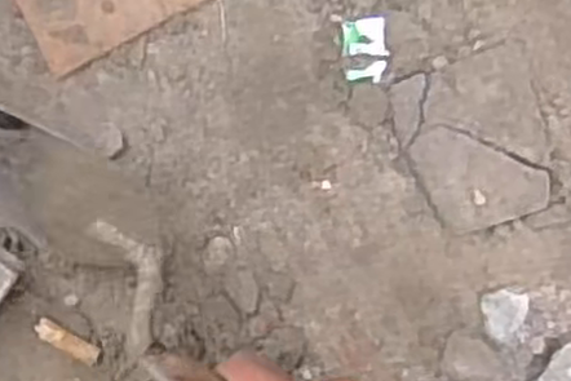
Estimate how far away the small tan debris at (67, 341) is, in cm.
46.2
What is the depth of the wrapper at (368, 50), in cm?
45.8
